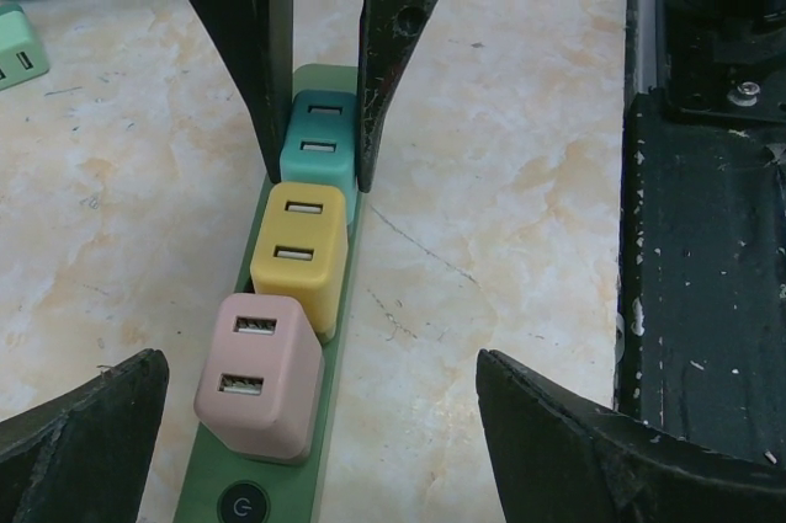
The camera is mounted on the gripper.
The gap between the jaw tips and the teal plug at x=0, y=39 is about 32.1 cm.
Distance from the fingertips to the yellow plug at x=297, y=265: 3.3 cm.
